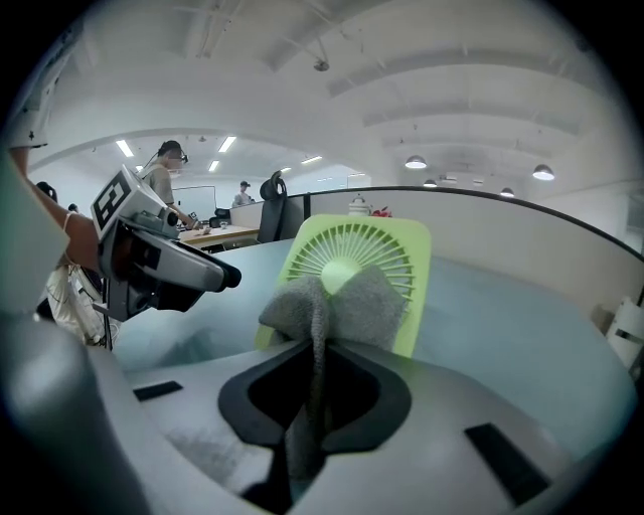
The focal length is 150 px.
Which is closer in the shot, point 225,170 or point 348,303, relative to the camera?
point 348,303

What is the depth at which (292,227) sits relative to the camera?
3.305 ft

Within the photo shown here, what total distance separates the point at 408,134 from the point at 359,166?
173.7cm

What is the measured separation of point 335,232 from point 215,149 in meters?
5.307

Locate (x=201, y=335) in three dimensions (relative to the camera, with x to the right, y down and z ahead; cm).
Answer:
(-15.8, 9.5, 15.7)

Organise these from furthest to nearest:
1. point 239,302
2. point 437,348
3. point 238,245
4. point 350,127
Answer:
point 350,127 → point 238,245 → point 239,302 → point 437,348

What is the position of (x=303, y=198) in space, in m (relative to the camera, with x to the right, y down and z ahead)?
(-0.115, -0.388, 0.876)

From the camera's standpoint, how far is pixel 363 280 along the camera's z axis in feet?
0.366

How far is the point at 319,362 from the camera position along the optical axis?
0.095m

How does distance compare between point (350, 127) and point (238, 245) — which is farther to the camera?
point (350, 127)

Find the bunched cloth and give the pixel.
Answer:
(332,300)

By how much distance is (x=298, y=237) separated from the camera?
16.3 centimetres

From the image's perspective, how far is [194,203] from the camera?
9.475 ft

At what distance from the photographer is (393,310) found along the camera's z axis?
10.8 centimetres

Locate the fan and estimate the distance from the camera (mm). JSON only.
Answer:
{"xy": [386, 251], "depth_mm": 124}

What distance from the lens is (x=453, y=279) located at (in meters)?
0.307

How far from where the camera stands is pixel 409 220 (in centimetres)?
12.0

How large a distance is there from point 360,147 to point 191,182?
5252 mm

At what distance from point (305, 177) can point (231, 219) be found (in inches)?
159.62
